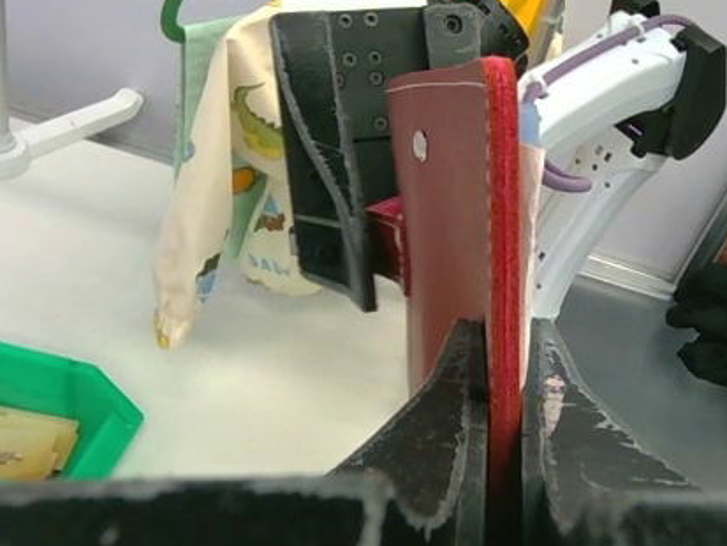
**What distance separates the point at 558,291 from the camera?**
66.5 cm.

**Work out how far the point at 609,383 is from the camera's viewpoint.**
84.2 cm.

**How far does the point at 125,534 sit from the point at 13,298?**
82.5 cm.

**Is the point at 685,184 less than 40 cm away from where the picture was taken?**
No.

**Check if the point at 125,534 is closer to camera than the point at 13,298.**
Yes.

